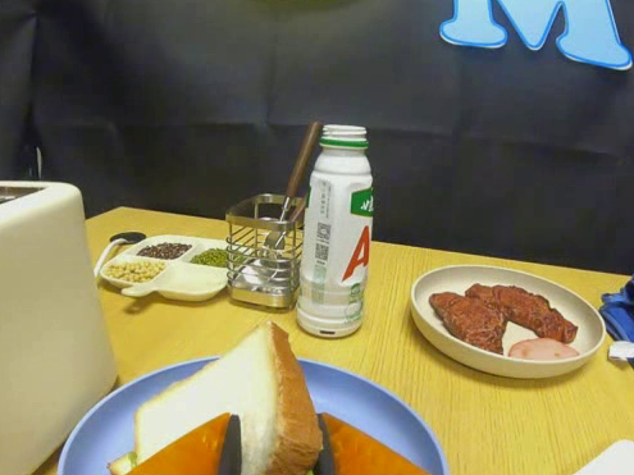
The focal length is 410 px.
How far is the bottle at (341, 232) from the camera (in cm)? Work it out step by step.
True size ≈ 5.5 cm
Edge pixels: (304, 228), (370, 235)
Size in pixels = √((370 - 304)² + (235 - 228)²) = 66 px
Distance = focal length · true size / size in pixels = 410 · 5.5 / 66 = 34.2 cm
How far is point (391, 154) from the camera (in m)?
0.624
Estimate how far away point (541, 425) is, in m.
0.232
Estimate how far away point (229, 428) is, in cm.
12.4
